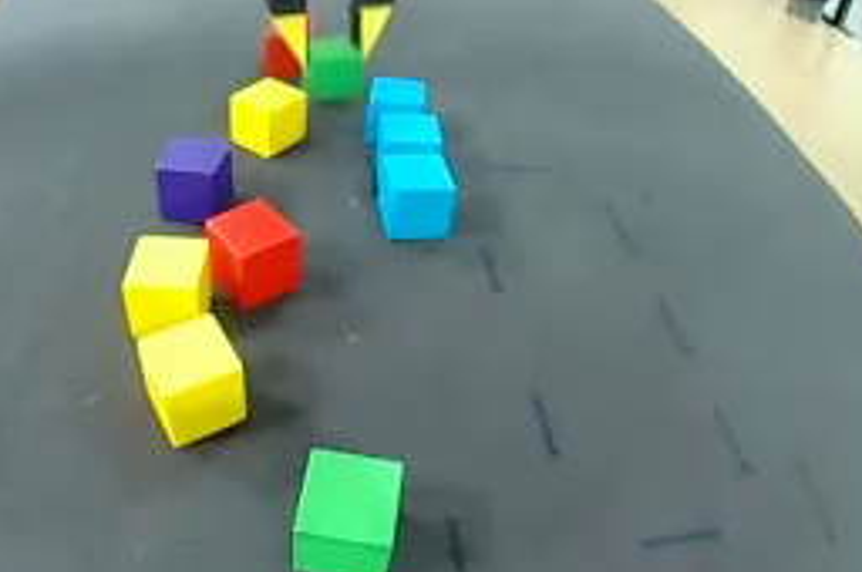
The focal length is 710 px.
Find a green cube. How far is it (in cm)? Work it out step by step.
Location: (348, 492)
Edges: (296, 509), (396, 525)
Span in pixels = √((396 - 296)² + (525 - 509)²) = 101 px
Real span ≈ 3.0 cm
Depth = focal length × real span / span in pixels = 710 × 3.0 / 101 = 21.1 cm
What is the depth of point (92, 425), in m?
0.248
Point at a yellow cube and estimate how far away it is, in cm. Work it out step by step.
Location: (190, 365)
Edges: (174, 328), (215, 431)
Span in pixels = √((215 - 174)² + (431 - 328)²) = 111 px
Real span ≈ 3.9 cm
Depth = focal length × real span / span in pixels = 710 × 3.9 / 111 = 24.9 cm
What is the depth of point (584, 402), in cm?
28.8
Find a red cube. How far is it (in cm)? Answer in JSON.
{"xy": [257, 250], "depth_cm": 27.7}
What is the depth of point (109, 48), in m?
0.446
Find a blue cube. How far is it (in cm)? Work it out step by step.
Location: (415, 180)
Edges: (417, 153), (417, 240)
Span in pixels = 240 - 153 = 87 px
Real span ≈ 4.3 cm
Depth = focal length × real span / span in pixels = 710 × 4.3 / 87 = 35.1 cm
